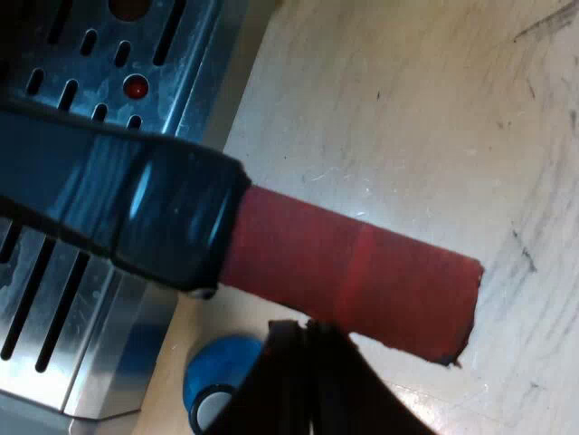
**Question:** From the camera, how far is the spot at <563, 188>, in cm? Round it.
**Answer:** I'd estimate 31 cm.

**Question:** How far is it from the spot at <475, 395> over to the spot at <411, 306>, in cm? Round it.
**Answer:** About 22 cm.

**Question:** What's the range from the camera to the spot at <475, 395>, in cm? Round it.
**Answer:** 29 cm from the camera.

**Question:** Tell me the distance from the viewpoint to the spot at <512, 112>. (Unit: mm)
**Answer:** About 310 mm.

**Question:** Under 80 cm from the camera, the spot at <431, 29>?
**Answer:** yes

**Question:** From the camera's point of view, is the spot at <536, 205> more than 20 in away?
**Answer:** no

